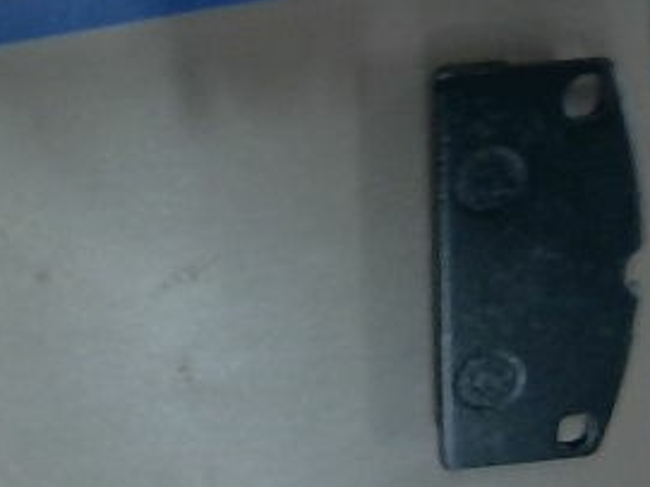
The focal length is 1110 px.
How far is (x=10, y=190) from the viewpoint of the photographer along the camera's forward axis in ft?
0.711

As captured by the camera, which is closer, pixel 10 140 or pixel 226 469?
pixel 10 140

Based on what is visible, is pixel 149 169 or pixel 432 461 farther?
pixel 432 461

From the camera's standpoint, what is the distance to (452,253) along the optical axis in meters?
0.224

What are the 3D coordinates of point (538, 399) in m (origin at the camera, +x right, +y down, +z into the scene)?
(0.045, 0.033, 0.241)

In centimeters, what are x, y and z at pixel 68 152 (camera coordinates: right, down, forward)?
(-5.0, -1.8, 21.5)

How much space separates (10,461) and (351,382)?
77 mm

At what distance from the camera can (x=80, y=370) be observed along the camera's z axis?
9.25 inches

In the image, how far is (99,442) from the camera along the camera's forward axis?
24.3cm

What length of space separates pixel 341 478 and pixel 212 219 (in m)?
0.070

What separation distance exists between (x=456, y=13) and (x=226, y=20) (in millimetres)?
44

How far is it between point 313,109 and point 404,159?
0.022m

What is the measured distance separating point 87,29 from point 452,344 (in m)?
0.097

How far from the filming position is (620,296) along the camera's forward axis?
9.20 inches

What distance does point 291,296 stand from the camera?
0.235 metres

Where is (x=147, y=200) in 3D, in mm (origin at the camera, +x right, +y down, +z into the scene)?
(-36, -9, 221)

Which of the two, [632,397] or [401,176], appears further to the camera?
[632,397]

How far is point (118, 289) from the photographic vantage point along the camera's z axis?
0.750 feet

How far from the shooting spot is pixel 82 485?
0.811 ft

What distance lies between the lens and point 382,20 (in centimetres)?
21.3

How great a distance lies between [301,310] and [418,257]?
2.7cm
